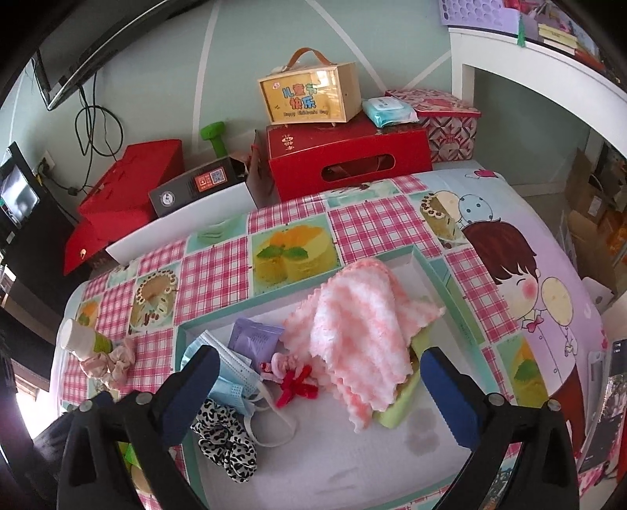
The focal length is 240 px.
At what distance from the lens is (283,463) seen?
0.568ft

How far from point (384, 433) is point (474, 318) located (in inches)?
5.95

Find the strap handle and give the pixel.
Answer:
[316,52]

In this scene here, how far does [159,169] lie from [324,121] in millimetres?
397

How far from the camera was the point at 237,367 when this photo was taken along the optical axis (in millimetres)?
208

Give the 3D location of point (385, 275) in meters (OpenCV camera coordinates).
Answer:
(0.059, -0.001, 0.205)

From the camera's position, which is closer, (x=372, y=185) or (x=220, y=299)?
(x=220, y=299)

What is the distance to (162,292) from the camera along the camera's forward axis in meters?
0.333

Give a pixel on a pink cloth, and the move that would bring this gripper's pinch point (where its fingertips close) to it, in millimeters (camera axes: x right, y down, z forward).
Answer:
(353, 330), offset (28, 7, 64)

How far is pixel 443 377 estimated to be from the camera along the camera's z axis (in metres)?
0.082

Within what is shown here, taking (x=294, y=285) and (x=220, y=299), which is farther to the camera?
(x=220, y=299)

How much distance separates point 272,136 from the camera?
488 millimetres

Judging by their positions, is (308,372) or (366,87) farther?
(366,87)

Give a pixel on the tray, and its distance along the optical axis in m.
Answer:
(431, 282), 0.236 m

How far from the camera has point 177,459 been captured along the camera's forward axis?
18.3cm

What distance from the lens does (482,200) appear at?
29.9 cm

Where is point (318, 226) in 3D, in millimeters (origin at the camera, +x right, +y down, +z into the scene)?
(0, -70, 334)

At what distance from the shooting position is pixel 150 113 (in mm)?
439

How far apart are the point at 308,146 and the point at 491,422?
18.61 inches

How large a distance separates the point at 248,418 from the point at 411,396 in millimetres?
141
